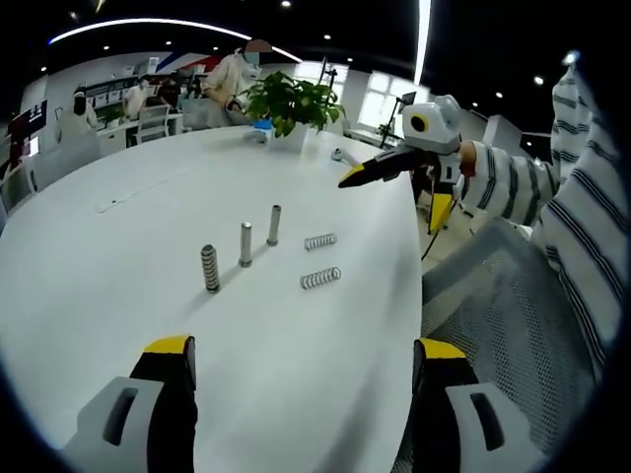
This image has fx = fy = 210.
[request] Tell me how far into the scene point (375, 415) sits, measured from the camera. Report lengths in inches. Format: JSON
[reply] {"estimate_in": 5.2}
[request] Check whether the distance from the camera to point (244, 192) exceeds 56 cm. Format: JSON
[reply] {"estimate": false}
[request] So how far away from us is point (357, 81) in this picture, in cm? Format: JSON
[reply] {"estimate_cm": 413.5}
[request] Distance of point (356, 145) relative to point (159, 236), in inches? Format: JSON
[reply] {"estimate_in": 58.4}
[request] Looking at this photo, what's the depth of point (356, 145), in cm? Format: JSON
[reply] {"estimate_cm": 140.8}
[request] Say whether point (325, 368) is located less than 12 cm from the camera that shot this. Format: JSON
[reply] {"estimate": false}
